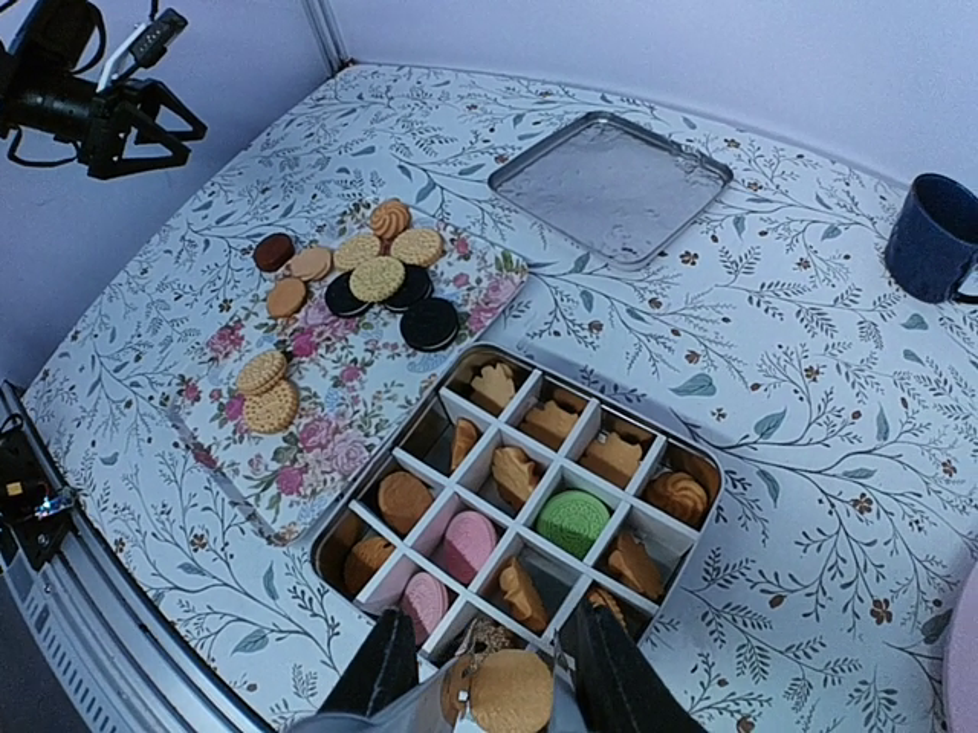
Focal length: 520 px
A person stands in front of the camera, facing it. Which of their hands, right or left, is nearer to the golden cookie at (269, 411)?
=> right
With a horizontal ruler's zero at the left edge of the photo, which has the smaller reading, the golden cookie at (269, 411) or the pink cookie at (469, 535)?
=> the golden cookie
